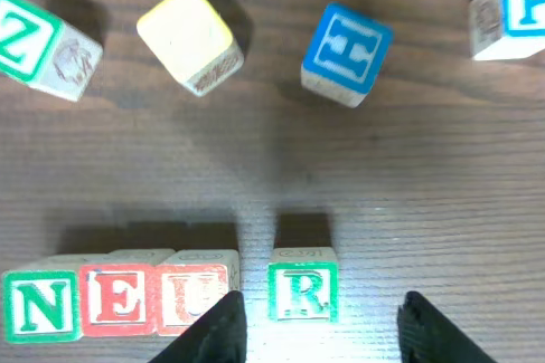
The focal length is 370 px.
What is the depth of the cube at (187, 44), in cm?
15.1
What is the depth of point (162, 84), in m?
0.18
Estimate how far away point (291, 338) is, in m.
0.18
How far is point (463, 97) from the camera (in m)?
0.18
